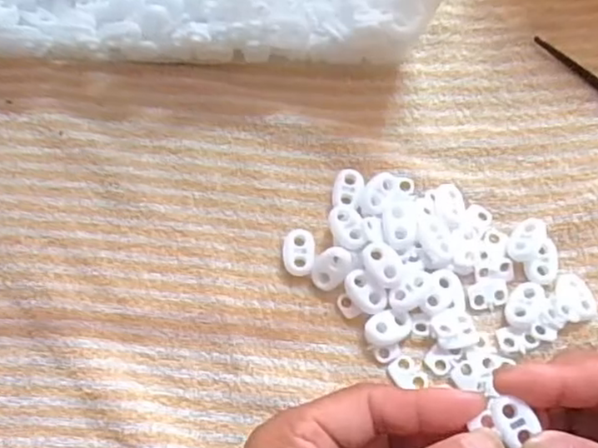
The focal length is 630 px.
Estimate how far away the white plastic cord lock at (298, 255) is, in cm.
30.1
